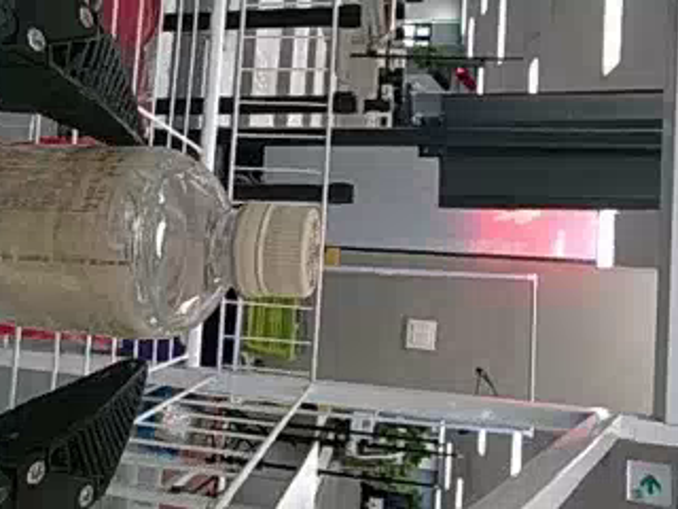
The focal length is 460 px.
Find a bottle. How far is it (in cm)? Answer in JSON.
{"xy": [79, 238], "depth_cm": 12.7}
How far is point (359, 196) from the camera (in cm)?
204.9
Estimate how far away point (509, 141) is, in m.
1.21
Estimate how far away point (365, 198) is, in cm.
204.3
